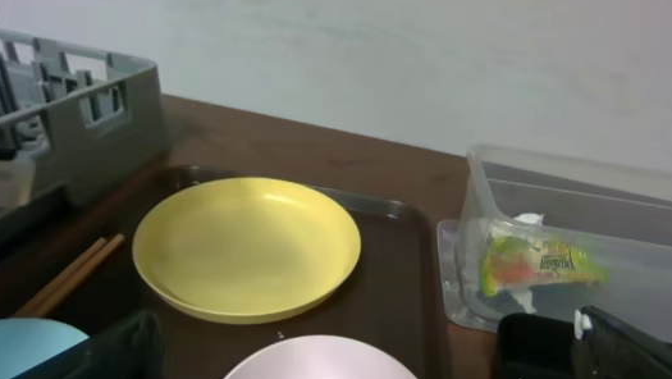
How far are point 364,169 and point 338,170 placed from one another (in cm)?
3.5

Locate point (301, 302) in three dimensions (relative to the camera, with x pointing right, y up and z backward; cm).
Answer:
(-2.4, -8.2, -30.1)

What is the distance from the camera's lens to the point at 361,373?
0.23 m

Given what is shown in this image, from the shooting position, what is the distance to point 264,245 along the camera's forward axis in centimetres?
37.3

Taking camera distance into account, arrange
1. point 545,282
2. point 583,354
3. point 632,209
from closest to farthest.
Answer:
point 583,354 → point 545,282 → point 632,209

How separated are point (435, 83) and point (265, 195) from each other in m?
0.29

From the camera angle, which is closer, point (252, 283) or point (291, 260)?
point (252, 283)

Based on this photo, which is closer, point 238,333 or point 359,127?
point 238,333

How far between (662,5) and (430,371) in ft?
1.62

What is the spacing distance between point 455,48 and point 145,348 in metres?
0.53

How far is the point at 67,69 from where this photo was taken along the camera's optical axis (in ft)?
1.71

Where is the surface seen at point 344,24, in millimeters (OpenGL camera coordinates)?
(13, 221, -560)

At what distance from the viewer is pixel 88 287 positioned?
313 millimetres

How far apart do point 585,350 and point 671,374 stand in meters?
0.02

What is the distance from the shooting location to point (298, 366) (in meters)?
0.23

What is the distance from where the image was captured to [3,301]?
0.30m

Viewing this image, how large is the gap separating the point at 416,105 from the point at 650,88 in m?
0.29

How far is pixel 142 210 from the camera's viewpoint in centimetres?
40.1

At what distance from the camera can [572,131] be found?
1.789 ft

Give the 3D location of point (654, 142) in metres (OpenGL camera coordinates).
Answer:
(0.424, 0.062, -0.525)

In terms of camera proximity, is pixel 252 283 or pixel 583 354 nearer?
pixel 583 354

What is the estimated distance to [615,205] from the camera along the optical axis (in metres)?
0.39

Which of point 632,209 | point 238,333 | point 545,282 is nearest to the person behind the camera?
point 238,333
